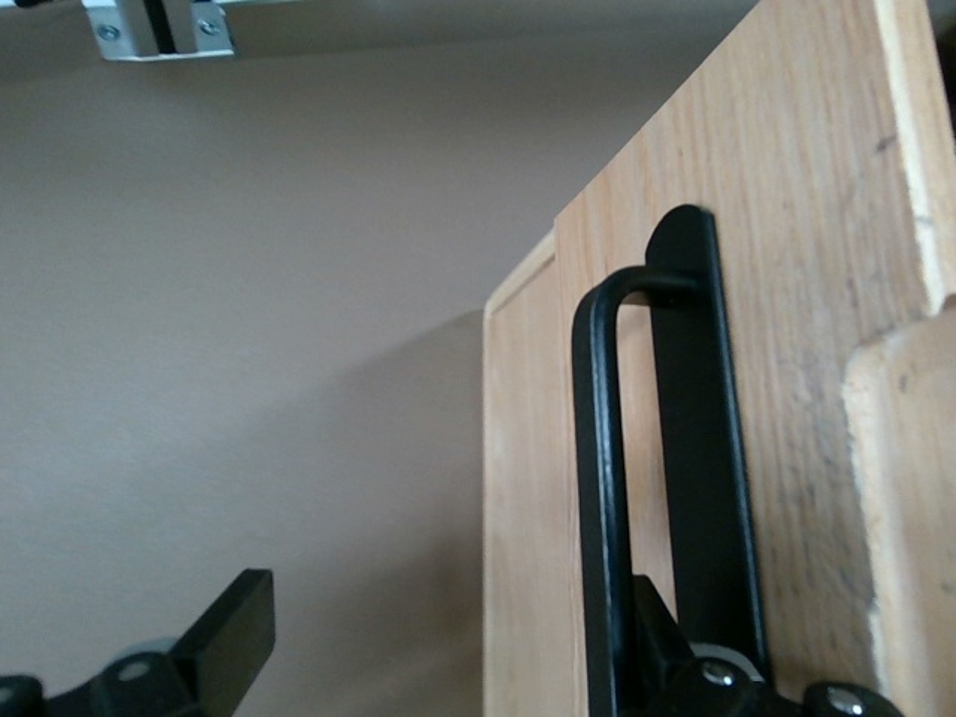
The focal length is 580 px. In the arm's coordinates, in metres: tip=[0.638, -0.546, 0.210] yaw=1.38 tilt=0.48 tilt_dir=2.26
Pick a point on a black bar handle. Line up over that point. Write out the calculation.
Black bar handle: pixel (604, 493)
Where the gripper would land: (356, 514)
Gap right in the image ≈ 0.024 m
Gap up in the image ≈ 0.016 m
Image right, in the arm's axes = (cos(yaw), sin(yaw)) = (cos(1.38), sin(1.38)) = (0.190, 0.982)
Image up, in the arm's axes = (-sin(yaw), cos(yaw)) = (-0.982, 0.190)
Move = gap right × image right + gap up × image up = 0.024 × (0.190, 0.982) + 0.016 × (-0.982, 0.190) = (-0.011, 0.027) m
Goal = tip + move = (0.638, -0.546) + (-0.011, 0.027) = (0.627, -0.519) m
Distance to move = √((-0.011)² + 0.027²) = 0.029 m
Already lined up (within 0.02 m)? 0.029 ≥ 0.02, so no
